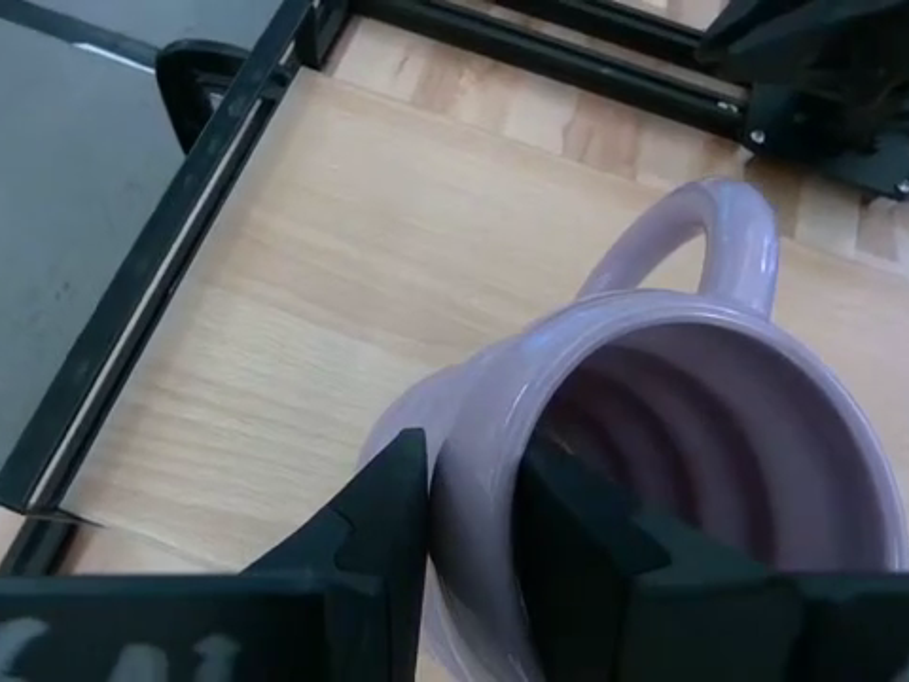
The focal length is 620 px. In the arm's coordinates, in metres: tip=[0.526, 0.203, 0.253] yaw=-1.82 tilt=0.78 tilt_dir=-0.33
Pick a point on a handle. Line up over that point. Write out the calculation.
Handle: at (731, 237)
Going straight down, the gripper lands at: (462, 454)
Offset right in the picture ~ 0.053 m
Offset up in the picture ~ 0.039 m
Picture right, in the arm's axes = (cos(yaw), sin(yaw)) = (cos(-1.82), sin(-1.82)) = (-0.247, -0.969)
Picture up, in the arm's axes = (-sin(yaw), cos(yaw)) = (0.969, -0.247)
Move = offset right * picture right + offset up * picture up = 0.053 * (-0.247, -0.969) + 0.039 * (0.969, -0.247) = (0.025, -0.061) m
Target = tip + move = (0.526, 0.203) + (0.025, -0.061) = (0.551, 0.142) m
Distance to move = sqrt(0.025**2 + (-0.061)**2) = 0.066 m
Lined up already (within 0.02 m)? 0.066 >= 0.02, so no
